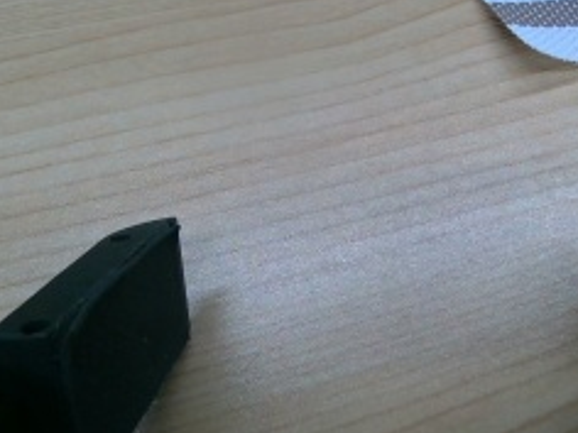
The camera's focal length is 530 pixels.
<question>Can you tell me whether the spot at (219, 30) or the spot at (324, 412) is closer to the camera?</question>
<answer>the spot at (324, 412)</answer>
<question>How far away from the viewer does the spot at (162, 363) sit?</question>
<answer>roughly 0.084 meters</answer>
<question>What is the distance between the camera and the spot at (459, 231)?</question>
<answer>roughly 0.108 meters</answer>
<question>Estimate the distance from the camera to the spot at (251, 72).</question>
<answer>roughly 0.134 meters</answer>
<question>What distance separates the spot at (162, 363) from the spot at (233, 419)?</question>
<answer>roughly 0.020 meters</answer>
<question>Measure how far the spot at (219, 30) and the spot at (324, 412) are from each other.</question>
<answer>roughly 0.099 meters</answer>
